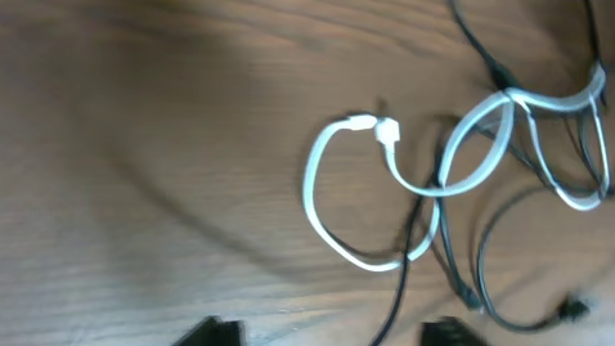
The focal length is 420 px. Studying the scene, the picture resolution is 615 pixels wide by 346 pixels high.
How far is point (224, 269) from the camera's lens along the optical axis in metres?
0.255

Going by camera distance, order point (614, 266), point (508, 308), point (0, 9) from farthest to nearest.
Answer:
point (614, 266)
point (508, 308)
point (0, 9)

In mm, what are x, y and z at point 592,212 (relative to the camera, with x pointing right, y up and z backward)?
(263, -37, -367)

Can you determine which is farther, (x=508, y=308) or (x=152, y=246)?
(x=508, y=308)

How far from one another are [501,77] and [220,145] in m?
0.241

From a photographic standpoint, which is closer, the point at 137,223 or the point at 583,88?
the point at 137,223

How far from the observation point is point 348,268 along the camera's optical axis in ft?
0.923

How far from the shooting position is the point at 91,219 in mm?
236

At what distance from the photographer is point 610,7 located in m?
0.406

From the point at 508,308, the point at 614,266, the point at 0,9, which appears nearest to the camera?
the point at 0,9

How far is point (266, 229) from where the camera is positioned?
0.875ft

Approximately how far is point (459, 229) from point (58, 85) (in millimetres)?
281

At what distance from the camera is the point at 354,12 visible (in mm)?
306

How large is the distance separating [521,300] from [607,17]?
298 mm

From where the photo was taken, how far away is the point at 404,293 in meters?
0.293

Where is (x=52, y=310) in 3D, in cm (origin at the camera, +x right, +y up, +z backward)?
(-13.5, -7.3, -22.4)

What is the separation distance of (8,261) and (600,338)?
452mm

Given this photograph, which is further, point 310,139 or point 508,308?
point 508,308

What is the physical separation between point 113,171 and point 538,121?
33.4 centimetres

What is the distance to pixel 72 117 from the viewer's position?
23.9 centimetres

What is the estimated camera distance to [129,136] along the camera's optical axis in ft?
0.811

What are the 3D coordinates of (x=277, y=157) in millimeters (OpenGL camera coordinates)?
(-19, 10, -275)

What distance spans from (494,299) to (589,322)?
11.4 centimetres
